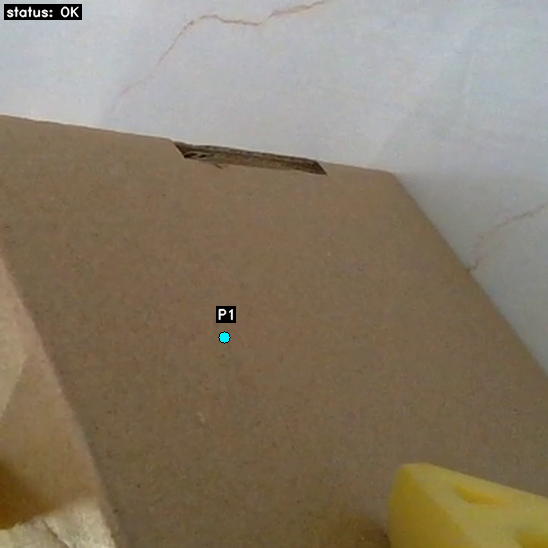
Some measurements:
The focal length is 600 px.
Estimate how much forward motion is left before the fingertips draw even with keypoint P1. About 1.8 cm, forward only.
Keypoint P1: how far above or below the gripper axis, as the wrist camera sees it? Looks like 1.6 cm up.
